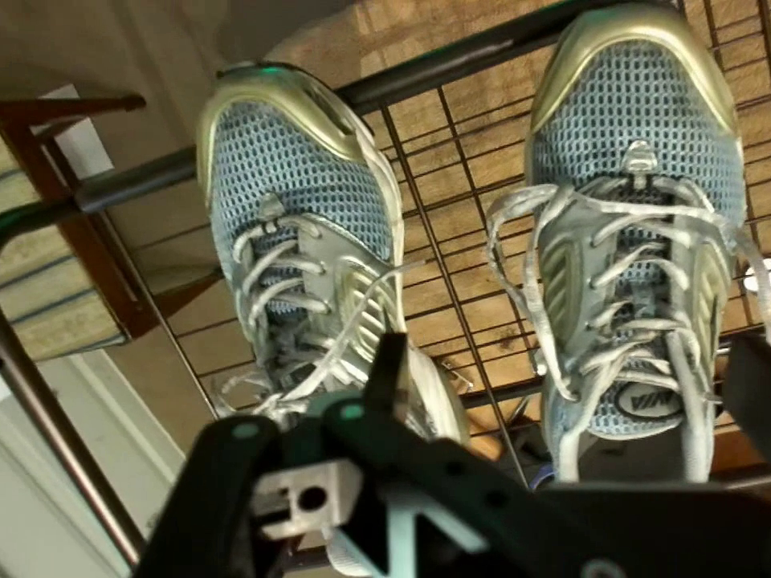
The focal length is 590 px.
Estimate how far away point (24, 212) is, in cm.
31.7
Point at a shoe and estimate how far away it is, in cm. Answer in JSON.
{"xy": [297, 177], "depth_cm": 27.5}
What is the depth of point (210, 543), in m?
0.081
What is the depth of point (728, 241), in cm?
26.2
